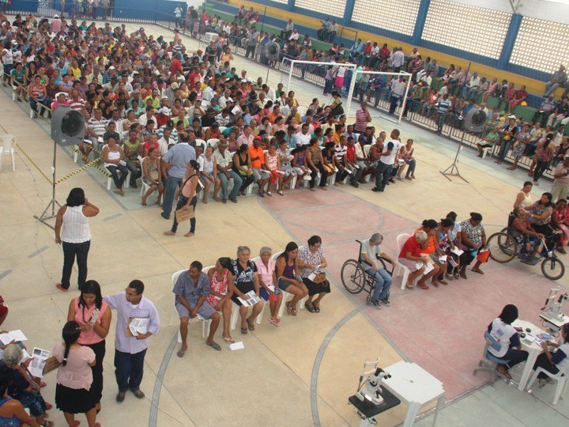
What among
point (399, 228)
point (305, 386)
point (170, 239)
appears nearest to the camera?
point (305, 386)

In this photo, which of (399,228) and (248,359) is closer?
(248,359)

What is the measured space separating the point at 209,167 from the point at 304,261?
13.2 feet

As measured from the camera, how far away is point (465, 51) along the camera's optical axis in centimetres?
2696

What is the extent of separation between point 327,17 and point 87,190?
24.5 metres

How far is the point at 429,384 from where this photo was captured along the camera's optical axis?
22.2 ft

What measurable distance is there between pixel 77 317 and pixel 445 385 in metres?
4.95

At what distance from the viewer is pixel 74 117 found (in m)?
9.70

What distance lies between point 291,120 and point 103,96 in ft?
16.2

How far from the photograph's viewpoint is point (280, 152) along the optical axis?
44.3 feet

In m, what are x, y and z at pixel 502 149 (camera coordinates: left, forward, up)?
(-7.43, 19.52, 2.17)

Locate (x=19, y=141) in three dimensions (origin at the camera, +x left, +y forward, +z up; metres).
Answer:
(6.35, 13.67, 1.71)

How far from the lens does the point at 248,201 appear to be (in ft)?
41.9

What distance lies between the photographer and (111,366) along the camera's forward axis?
278 inches

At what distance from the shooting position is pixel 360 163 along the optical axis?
1495cm

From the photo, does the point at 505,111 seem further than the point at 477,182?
Yes

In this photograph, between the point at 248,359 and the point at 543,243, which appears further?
the point at 543,243

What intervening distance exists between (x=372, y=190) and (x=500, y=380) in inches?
287

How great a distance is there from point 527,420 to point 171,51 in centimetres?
2040

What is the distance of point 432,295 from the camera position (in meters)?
10.2

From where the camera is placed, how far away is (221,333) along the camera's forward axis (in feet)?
26.4

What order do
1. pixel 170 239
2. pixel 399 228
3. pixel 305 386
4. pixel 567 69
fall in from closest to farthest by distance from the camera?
pixel 305 386 < pixel 170 239 < pixel 399 228 < pixel 567 69

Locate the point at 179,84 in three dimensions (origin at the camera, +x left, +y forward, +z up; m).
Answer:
(3.21, 17.53, 3.96)
